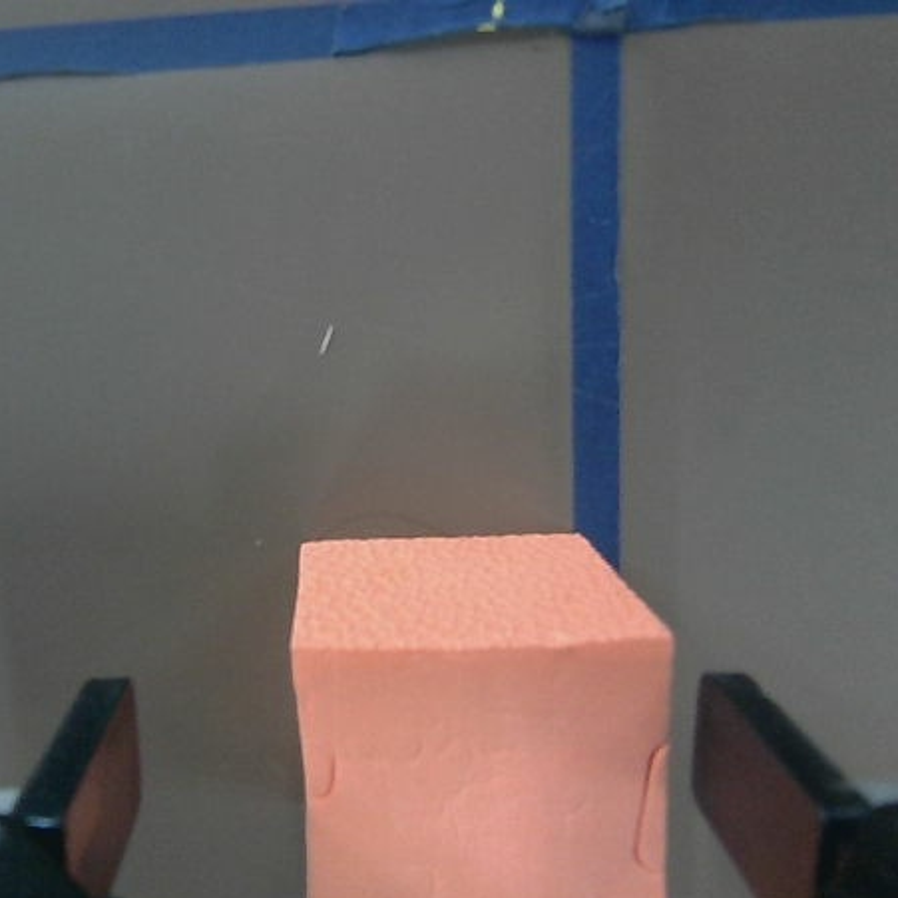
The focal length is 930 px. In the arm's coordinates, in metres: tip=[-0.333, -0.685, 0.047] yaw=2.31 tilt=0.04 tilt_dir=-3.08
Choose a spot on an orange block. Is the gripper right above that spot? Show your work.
Orange block: pixel (482, 677)
Going straight down, the gripper lands at: (413, 700)
Offset right in the picture ≈ 0.009 m
Offset up in the picture ≈ 0.012 m
Picture right, in the arm's axes = (cos(yaw), sin(yaw)) = (cos(2.31), sin(2.31)) = (-0.674, 0.739)
Picture up, in the arm's axes = (-sin(yaw), cos(yaw)) = (-0.739, -0.674)
Move = offset right * picture right + offset up * picture up = 0.009 * (-0.674, 0.739) + 0.012 * (-0.739, -0.674) = (-0.015, -0.001) m
Target = tip + move = (-0.333, -0.685) + (-0.015, -0.001) = (-0.348, -0.686) m
Length of the move = sqrt((-0.015)^2 + (-0.001)^2) = 0.015 m
Lined up (within 0.02 m)? 0.015 < 0.02, so yes
